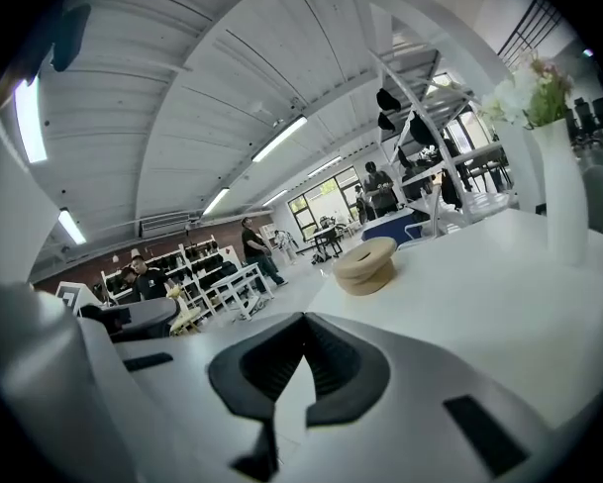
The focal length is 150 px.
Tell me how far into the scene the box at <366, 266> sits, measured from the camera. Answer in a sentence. The z-distance from the camera to the box at <366, 266> is 0.35 metres.
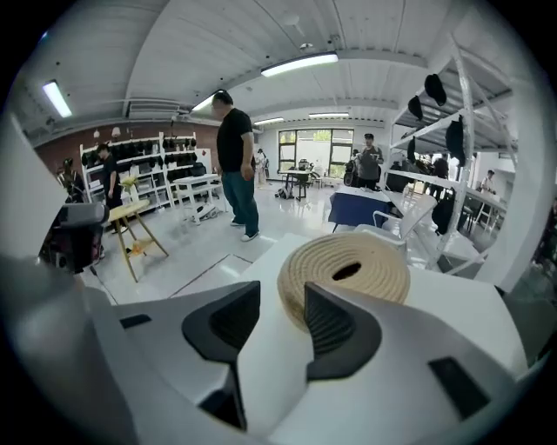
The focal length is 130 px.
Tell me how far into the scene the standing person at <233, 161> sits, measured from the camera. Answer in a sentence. The z-distance from the camera to the standing person at <233, 161> is 1.29 metres.
